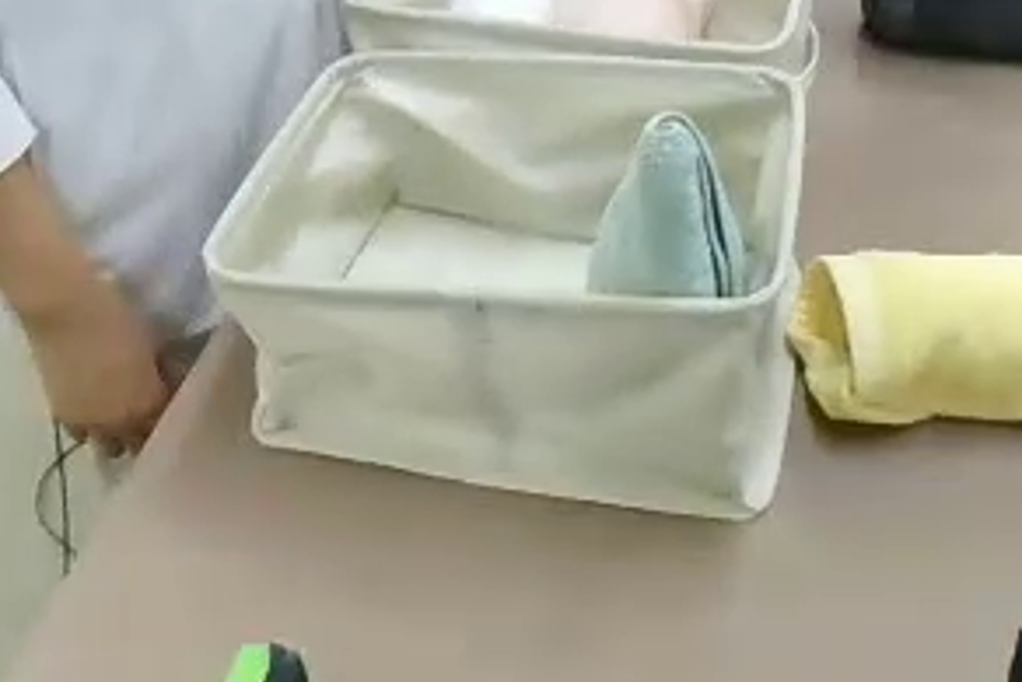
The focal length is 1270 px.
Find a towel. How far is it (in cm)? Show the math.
Location: (908, 337)
Edges: (1004, 257), (1004, 421)
Apparent size = 421 - 257 = 164 px
True size: about 8.9 cm
Distance from the camera = focal length * true size / apparent size = 1270 * 8.9 / 164 = 68.9 cm
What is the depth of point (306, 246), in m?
0.732
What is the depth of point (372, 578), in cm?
59.6
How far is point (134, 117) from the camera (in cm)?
74.0
